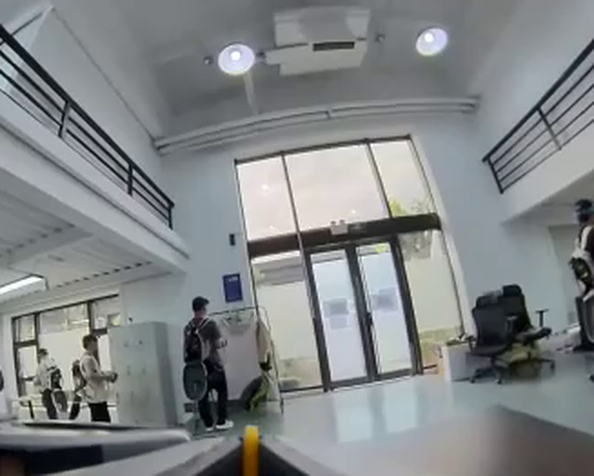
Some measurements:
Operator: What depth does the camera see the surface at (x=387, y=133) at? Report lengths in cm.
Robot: About 461.5 centimeters
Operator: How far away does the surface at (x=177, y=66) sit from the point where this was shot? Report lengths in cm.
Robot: About 361.0 centimeters
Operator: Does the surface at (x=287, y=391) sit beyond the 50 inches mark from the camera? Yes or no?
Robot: Yes
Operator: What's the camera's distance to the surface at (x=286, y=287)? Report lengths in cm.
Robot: About 389.7 centimeters
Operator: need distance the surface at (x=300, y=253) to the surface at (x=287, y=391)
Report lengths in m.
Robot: About 2.006 meters
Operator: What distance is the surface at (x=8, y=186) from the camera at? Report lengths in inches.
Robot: About 46.6 inches
